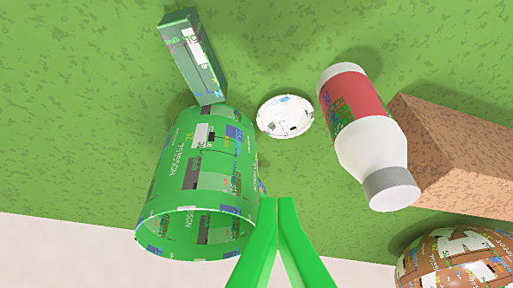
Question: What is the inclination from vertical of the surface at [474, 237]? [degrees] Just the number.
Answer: 31

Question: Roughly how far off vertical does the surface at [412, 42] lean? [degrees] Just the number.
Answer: 90

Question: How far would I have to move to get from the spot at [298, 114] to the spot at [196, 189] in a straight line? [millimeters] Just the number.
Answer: 127

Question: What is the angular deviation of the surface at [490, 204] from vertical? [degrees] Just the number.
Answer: 90

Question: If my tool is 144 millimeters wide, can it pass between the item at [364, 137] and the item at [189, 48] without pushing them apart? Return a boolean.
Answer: False

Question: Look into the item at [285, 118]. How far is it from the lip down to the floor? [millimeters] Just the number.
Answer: 8

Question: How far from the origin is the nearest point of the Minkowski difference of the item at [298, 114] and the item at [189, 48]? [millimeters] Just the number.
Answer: 36

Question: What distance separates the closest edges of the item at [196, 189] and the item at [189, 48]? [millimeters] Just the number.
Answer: 15

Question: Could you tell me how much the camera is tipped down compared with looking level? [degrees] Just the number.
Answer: 42

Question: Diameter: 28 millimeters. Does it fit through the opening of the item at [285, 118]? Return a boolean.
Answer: True

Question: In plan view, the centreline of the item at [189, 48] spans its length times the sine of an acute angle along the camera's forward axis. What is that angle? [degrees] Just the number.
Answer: 74

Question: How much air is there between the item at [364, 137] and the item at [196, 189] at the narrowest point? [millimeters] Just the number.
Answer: 70

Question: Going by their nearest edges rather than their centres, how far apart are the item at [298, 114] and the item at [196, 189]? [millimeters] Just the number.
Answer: 7

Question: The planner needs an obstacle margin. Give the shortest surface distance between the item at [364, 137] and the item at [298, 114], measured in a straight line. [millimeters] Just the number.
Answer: 8

